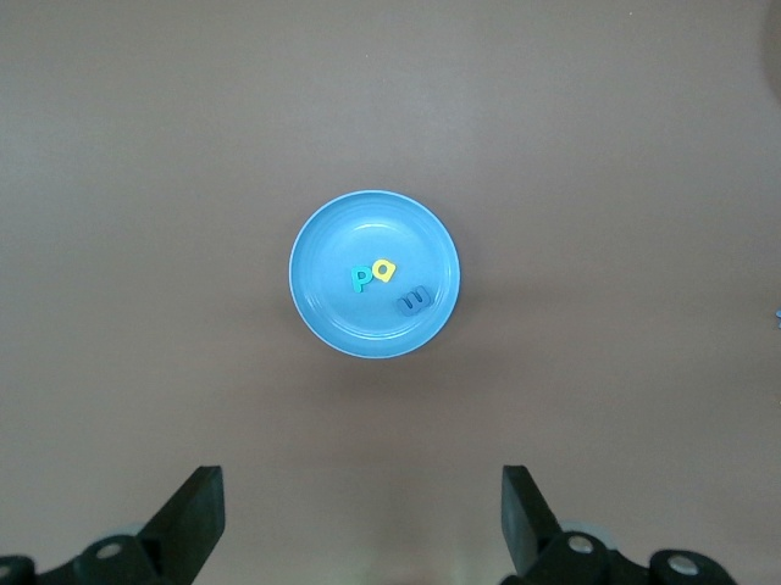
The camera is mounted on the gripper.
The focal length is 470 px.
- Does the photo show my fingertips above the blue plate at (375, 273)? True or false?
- False.
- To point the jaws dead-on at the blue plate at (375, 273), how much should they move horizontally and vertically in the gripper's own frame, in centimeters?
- Move 1.3 centimeters left and 5.6 centimeters up.
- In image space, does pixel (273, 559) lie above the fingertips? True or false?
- False.
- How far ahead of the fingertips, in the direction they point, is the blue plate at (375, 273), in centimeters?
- 40.3 centimeters in the pointing direction.
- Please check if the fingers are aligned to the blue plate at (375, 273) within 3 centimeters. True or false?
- False
